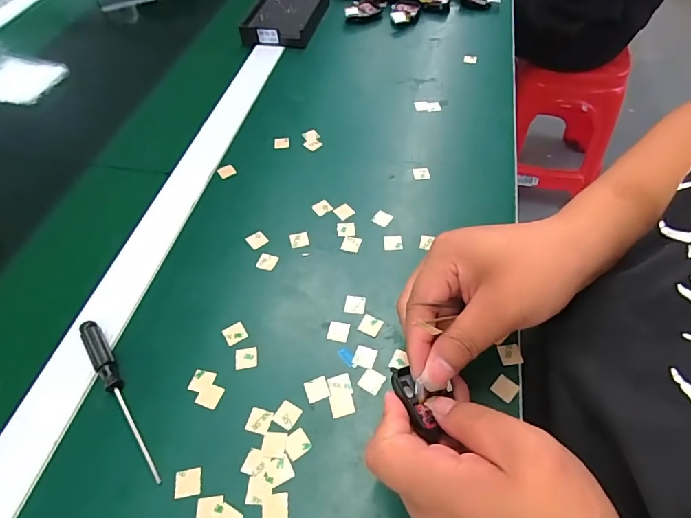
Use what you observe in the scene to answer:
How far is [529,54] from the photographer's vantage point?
3.128 feet

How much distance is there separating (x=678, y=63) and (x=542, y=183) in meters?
1.093

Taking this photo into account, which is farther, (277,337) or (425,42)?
(425,42)

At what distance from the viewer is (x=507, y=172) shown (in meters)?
0.424

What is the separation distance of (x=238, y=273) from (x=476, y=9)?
1.758 ft

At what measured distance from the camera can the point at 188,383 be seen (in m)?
0.314

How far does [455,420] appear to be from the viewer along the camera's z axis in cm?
23.7

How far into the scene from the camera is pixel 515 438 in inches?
8.29

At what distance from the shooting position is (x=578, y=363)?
266 mm

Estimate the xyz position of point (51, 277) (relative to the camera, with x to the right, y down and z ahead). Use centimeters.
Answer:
(-24.2, 1.6, 37.3)

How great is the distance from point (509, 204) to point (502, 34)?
30.3cm

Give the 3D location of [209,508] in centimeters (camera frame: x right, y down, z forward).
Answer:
(-8.1, 15.0, 26.6)

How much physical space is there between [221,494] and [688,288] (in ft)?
0.972

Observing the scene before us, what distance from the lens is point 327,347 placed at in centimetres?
32.5

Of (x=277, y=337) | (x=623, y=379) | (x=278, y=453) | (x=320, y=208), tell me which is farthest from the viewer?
(x=320, y=208)

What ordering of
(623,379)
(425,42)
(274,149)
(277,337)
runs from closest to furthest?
(623,379)
(277,337)
(274,149)
(425,42)

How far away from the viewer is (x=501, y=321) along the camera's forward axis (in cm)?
25.1

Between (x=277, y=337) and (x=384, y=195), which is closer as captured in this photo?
(x=277, y=337)

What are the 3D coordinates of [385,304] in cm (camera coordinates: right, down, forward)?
(3.2, 3.6, 34.4)

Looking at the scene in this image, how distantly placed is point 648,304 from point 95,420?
0.358 metres

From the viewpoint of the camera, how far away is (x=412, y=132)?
1.545ft

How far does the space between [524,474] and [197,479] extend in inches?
7.73

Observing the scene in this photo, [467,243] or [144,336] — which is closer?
[467,243]
